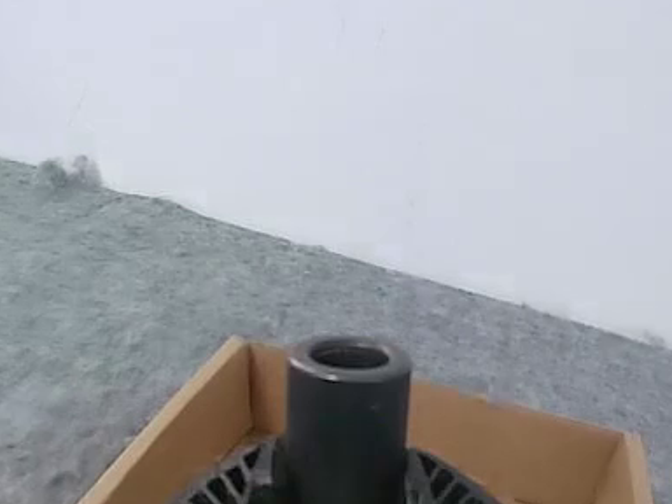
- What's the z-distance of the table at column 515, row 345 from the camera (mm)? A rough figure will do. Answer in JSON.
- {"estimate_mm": 375}
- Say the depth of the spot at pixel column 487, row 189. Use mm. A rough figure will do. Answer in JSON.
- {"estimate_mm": 394}
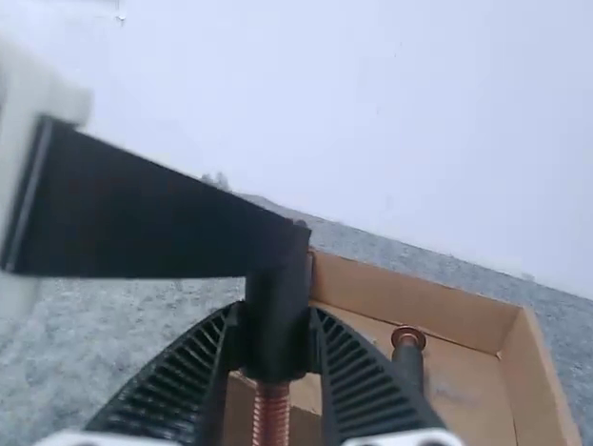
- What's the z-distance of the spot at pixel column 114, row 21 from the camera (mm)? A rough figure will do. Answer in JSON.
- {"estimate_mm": 498}
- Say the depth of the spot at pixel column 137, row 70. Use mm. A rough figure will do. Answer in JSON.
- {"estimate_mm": 508}
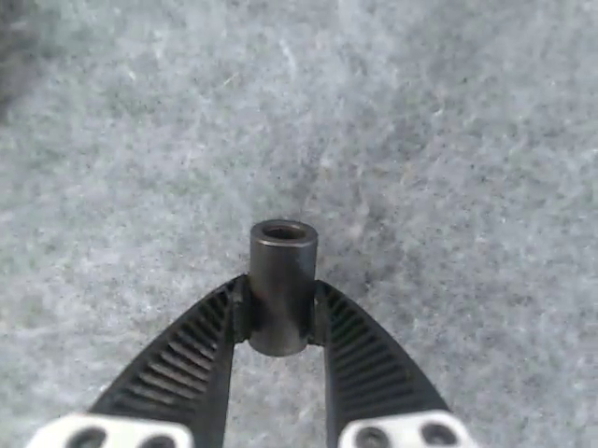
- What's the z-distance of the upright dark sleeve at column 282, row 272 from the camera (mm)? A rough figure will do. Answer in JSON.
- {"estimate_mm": 112}
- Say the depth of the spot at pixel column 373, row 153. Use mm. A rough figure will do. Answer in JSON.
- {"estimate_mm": 132}
